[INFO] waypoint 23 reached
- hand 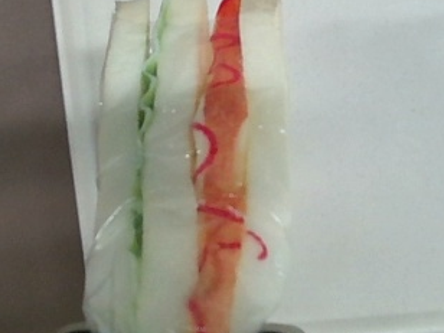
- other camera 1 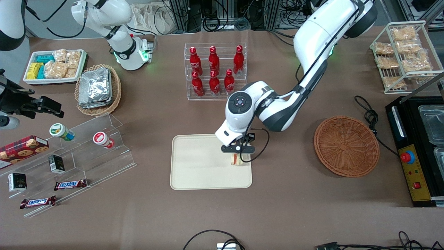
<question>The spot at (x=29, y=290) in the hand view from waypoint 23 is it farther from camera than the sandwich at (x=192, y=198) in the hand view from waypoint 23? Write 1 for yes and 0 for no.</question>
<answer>1</answer>
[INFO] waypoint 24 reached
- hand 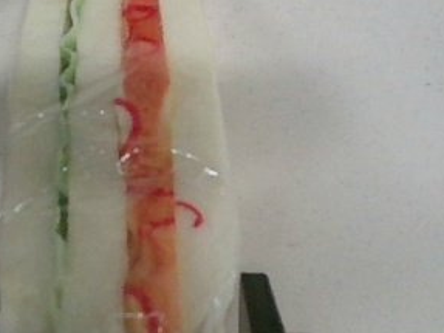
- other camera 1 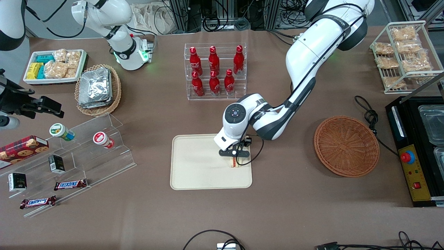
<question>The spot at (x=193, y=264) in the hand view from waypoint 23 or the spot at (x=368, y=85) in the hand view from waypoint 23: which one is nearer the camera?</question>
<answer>the spot at (x=193, y=264) in the hand view from waypoint 23</answer>
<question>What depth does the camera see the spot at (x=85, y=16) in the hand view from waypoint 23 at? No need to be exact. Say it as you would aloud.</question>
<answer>twenty-six centimetres</answer>
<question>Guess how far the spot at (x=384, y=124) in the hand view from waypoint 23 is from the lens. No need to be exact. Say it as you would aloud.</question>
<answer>twenty-seven centimetres</answer>
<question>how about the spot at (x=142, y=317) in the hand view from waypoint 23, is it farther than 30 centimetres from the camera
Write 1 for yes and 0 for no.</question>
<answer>0</answer>
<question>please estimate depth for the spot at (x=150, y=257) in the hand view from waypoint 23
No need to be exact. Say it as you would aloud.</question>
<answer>thirteen centimetres</answer>
